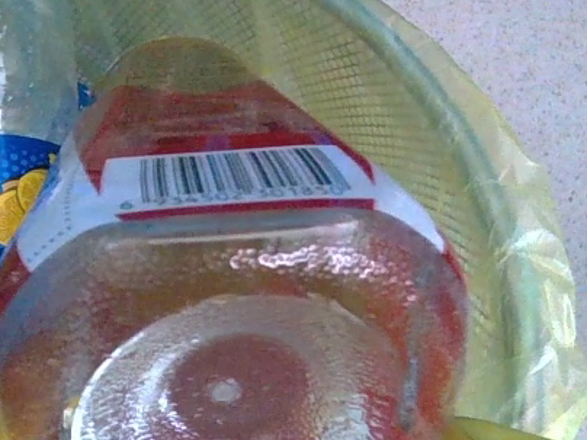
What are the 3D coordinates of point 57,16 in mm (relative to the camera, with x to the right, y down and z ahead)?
(-77, -66, 178)

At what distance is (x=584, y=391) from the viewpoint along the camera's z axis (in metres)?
0.131

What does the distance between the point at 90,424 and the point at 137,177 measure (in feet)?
0.113

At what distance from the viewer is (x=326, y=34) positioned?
0.568 ft

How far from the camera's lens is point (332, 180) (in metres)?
0.081

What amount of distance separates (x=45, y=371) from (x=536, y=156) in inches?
18.87

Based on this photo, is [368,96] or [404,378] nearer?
[404,378]

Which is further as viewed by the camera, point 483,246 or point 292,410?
point 483,246

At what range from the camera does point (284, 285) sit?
0.073 m

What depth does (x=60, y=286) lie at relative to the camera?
6.7 centimetres

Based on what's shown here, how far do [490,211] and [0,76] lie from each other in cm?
13.6

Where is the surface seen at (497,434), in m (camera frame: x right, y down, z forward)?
(0.029, 0.031, 0.084)

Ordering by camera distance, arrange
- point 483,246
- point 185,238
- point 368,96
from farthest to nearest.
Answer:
point 368,96, point 483,246, point 185,238

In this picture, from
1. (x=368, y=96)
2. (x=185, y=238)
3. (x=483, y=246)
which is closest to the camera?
(x=185, y=238)

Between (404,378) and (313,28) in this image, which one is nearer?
(404,378)

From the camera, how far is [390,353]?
0.080 metres

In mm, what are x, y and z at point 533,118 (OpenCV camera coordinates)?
(199, -84, 498)

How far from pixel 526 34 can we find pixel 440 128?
1.434 feet

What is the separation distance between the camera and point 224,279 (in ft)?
0.233

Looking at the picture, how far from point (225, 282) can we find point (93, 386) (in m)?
0.022

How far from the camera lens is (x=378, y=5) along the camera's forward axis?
0.165 metres

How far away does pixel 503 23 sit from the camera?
21.00 inches

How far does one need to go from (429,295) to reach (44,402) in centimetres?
5.3
